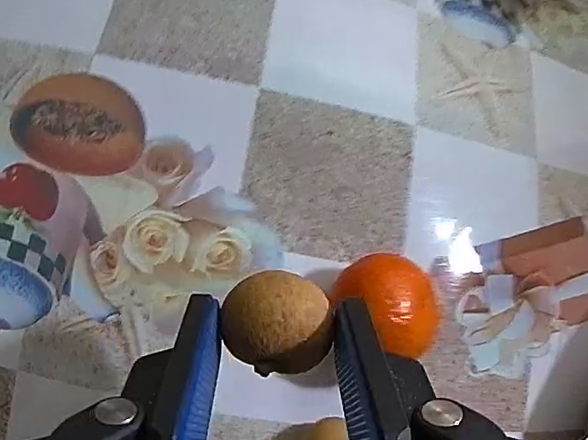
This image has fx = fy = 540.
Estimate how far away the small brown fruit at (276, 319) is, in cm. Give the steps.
Actual span ≈ 2.3 cm
Edge pixels: (275, 271), (278, 372)
Span in the image = √((278 - 275)² + (372 - 271)²) = 101 px
Depth = focal length · actual span / span in the image = 540 · 2.3 / 101 = 12.3 cm
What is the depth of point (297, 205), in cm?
20.2
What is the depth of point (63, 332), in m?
0.171
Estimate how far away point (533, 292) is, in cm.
21.1
